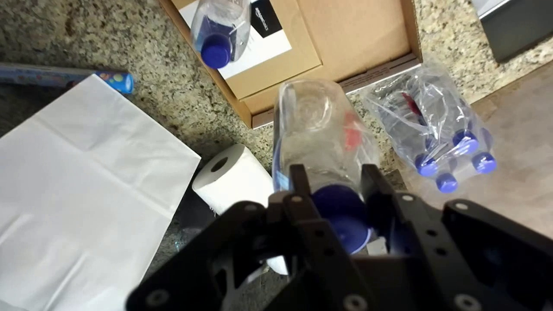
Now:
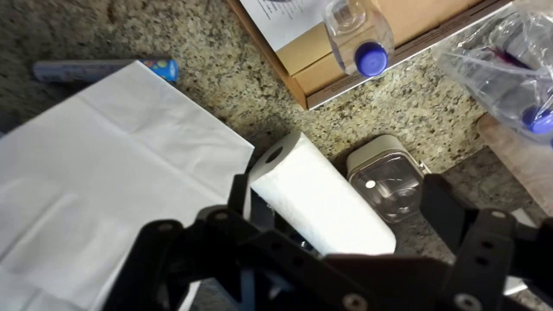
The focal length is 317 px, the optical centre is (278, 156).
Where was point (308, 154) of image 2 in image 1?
[249, 168]
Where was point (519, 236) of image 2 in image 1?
on the gripper
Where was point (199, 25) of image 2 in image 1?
[156, 47]
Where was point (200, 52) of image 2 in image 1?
[155, 70]
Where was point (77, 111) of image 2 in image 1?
[34, 132]
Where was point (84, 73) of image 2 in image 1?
[39, 78]
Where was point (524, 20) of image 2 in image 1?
[421, 88]
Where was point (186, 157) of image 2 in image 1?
[136, 172]
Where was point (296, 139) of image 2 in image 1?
[240, 153]
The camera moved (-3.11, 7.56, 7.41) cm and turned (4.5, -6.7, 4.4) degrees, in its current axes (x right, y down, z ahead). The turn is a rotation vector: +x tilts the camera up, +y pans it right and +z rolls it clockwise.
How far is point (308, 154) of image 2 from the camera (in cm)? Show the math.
In image 1: (249, 168)
Lens distortion: small
Corrected for the turn = (249, 168) rotated by (-4.5, 6.7, -4.4) degrees = (288, 194)
Shift in y = 194 - 154 = 40 px
Pixels from centre = 194 - 156 = 38 px
Depth = (focal length × move down - pixels from centre × move ahead) / shift = (317 × 7.56 - 38 × 7.41) / 40 = (2396.52 - 281.58) / 40 = 2114.94 / 40 = 52.9 cm
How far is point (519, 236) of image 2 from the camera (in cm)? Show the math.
In image 1: it moves with the camera, so can't triangulate
Depth ≈ 11.0 cm
